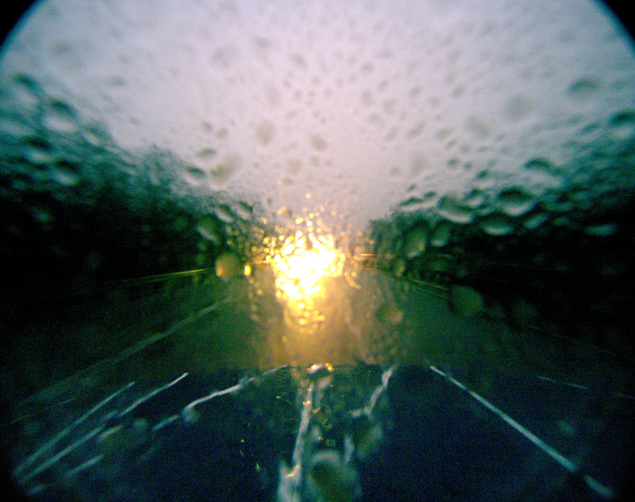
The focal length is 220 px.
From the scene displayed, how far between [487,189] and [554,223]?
2092 cm

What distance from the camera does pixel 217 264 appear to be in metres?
25.5

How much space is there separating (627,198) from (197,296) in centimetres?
4174

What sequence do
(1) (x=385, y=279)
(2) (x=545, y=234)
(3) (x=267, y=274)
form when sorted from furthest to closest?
1. (2) (x=545, y=234)
2. (3) (x=267, y=274)
3. (1) (x=385, y=279)

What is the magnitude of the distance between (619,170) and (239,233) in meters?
76.6

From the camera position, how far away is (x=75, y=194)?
77.1 feet

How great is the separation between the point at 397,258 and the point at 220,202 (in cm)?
5263

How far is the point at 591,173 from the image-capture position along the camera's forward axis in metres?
26.2

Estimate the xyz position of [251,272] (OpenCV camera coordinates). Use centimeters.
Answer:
(-628, 179, 2096)

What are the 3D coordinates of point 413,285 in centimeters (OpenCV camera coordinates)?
(474, 160, 1110)

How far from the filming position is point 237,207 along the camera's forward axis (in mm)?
57702

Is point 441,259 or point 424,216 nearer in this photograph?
point 441,259

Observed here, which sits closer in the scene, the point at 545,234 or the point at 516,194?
the point at 545,234

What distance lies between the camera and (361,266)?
25.4 metres

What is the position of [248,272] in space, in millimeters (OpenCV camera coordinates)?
(-6525, 1795, 20826)

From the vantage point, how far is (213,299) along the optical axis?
28.6 feet

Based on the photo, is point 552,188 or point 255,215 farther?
point 255,215

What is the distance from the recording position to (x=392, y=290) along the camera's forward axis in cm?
970

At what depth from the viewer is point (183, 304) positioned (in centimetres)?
796

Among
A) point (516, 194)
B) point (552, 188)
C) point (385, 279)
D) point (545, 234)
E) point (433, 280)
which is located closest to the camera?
point (433, 280)

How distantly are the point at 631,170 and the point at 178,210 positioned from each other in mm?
58035

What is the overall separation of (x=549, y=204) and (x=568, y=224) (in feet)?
30.0

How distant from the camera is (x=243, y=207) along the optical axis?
70294 mm
